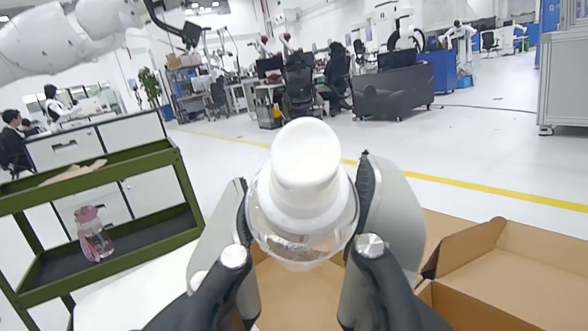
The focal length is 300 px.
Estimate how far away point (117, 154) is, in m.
1.197
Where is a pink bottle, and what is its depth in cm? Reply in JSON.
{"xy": [94, 241], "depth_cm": 113.3}
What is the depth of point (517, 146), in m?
2.310
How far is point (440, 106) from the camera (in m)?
3.887
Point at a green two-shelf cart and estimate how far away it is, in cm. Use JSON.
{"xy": [58, 271], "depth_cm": 106.7}
